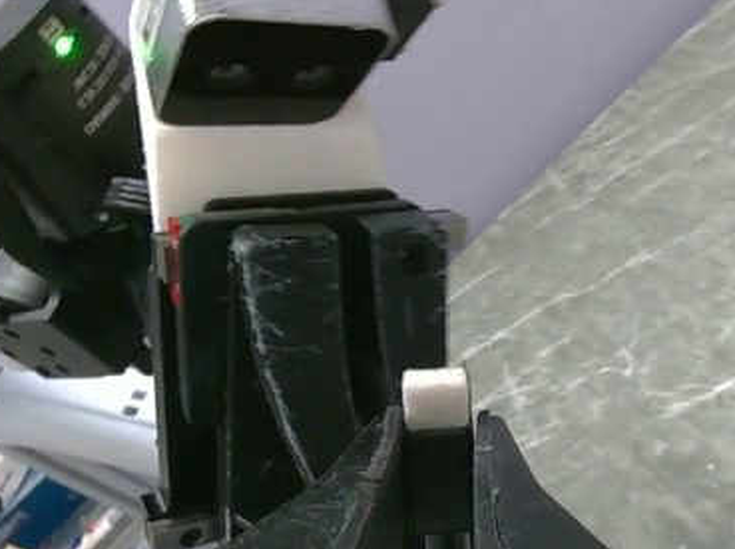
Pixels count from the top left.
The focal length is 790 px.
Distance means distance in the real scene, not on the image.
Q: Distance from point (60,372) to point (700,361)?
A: Roughly 32.3 centimeters.
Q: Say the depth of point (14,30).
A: I'd say 21.4 centimeters.
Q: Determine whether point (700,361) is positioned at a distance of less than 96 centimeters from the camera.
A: Yes
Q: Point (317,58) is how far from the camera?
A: Around 16.3 centimeters.
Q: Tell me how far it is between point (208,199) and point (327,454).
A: Somewhere around 6.3 centimeters.
